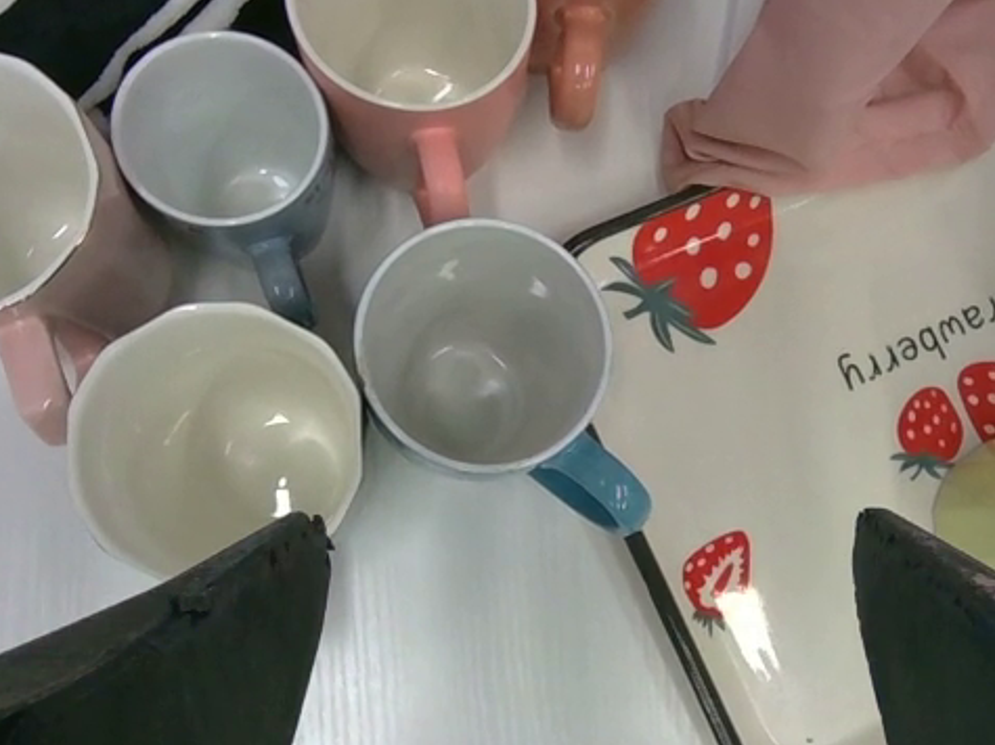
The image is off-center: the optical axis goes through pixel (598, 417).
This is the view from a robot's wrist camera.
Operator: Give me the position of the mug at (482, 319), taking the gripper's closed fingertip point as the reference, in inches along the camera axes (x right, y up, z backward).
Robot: (-1.7, 2.3, -8.3)
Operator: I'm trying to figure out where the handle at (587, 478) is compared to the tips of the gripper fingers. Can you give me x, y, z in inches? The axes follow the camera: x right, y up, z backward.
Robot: (-0.1, -0.1, -5.9)
